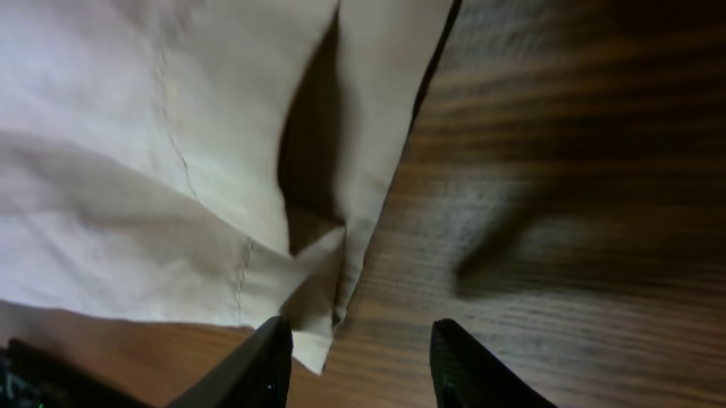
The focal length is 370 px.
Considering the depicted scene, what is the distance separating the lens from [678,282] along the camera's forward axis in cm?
7.7

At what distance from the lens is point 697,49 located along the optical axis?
0.057 m

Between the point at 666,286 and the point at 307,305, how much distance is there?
0.301 ft

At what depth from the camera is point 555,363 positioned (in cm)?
10.2

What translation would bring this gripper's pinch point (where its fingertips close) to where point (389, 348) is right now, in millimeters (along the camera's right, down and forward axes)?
(11, 17, 36)

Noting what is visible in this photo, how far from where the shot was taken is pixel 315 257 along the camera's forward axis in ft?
0.354

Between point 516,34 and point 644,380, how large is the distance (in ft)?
0.300

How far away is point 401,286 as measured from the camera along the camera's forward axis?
112mm

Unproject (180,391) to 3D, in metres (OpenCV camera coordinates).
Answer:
(-0.130, 0.138, 0.266)

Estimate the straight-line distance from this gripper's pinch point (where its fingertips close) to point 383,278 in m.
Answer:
0.023

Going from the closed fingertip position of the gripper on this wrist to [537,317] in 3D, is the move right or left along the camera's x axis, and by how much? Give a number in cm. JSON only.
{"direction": "right", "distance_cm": 4.7}

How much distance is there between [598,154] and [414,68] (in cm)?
4.0

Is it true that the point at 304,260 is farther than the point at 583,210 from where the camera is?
Yes

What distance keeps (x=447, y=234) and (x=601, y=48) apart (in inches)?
2.00

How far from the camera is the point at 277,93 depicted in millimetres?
79

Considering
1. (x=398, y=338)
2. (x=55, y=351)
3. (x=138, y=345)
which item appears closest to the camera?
(x=398, y=338)

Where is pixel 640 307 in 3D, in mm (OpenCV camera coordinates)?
(64, 24, 83)

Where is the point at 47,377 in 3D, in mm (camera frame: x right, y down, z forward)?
(-329, 185, 384)

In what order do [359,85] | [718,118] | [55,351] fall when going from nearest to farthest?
1. [718,118]
2. [359,85]
3. [55,351]

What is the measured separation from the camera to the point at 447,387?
0.082 m

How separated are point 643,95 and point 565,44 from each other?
1.6cm

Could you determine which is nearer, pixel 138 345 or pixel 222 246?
pixel 222 246

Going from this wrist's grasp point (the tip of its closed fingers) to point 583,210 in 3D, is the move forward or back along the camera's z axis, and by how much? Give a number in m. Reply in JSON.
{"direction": "back", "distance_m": 0.018}

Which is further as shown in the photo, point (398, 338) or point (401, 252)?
point (398, 338)

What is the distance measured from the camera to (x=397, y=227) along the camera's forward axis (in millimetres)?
100

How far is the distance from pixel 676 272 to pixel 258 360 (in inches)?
3.42

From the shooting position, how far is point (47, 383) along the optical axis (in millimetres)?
377
